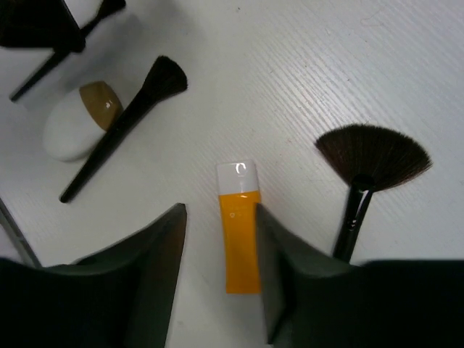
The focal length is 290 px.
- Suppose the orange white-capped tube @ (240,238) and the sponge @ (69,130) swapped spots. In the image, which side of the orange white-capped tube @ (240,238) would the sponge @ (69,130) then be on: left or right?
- Right
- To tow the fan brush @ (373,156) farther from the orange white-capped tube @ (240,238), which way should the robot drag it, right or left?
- Right
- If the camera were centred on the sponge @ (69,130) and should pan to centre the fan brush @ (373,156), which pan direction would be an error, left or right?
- Left
